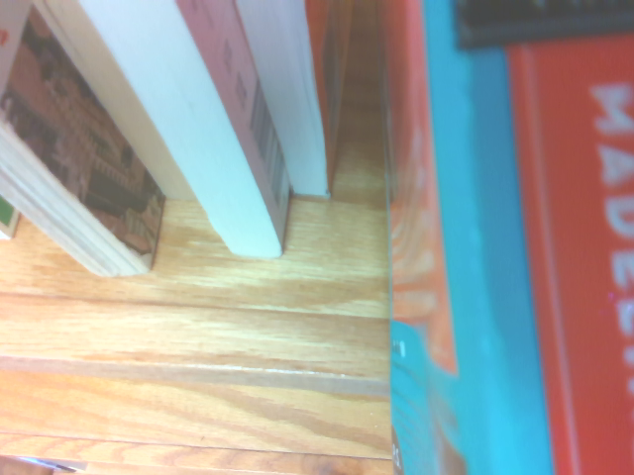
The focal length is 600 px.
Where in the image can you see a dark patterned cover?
(84, 147)

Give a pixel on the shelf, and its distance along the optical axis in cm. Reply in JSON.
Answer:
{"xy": [248, 327], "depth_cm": 13.3}

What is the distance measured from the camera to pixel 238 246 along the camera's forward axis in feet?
0.439

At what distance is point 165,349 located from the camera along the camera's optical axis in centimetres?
13.1

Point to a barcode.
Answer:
[265, 140]

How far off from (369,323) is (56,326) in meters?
0.069

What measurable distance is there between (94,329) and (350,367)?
0.185 ft

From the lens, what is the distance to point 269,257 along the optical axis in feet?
0.452

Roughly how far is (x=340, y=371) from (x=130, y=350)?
0.046 metres

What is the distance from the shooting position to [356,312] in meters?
0.134

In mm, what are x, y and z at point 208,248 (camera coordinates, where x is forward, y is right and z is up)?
(138, -25, -4)

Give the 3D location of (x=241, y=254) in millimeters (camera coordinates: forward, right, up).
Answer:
(138, -18, -5)

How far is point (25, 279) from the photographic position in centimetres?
13.5

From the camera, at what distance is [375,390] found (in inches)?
5.27

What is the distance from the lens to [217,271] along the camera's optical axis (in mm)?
137

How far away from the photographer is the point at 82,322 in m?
0.133
